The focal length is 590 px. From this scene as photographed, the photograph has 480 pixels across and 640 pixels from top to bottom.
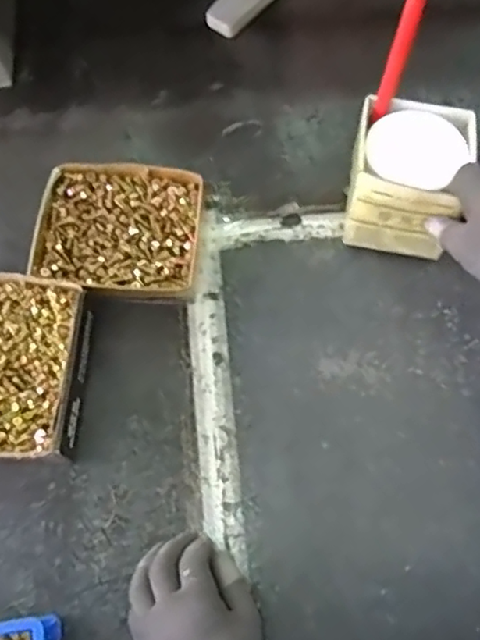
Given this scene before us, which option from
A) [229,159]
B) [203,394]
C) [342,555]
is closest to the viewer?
[342,555]

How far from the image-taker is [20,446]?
53.6cm

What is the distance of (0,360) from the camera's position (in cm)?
57.2

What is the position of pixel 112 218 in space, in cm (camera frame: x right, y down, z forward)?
(-13.9, -11.0, 64.3)

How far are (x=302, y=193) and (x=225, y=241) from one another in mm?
106

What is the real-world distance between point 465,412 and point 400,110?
0.306 metres

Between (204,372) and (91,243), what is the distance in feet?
0.614

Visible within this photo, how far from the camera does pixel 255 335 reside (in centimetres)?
60.8

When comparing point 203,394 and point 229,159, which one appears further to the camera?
point 229,159

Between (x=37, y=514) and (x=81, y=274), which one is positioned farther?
(x=81, y=274)

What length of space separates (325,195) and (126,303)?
0.833 feet

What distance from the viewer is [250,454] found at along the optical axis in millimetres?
566

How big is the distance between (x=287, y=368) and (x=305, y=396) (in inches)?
1.33

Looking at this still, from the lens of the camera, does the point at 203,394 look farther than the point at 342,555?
Yes

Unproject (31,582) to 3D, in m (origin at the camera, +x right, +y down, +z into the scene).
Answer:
(-0.185, 0.233, 0.528)

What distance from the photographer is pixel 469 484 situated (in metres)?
0.553

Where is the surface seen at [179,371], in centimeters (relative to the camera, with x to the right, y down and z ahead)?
(-6.2, 5.3, 60.2)

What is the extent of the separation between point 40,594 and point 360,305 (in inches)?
16.17

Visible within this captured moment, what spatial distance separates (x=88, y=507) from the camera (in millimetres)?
554

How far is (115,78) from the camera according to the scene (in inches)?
29.68

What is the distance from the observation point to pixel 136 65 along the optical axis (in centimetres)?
75.7

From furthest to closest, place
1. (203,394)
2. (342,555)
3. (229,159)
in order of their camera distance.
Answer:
1. (229,159)
2. (203,394)
3. (342,555)

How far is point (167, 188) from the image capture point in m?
0.647
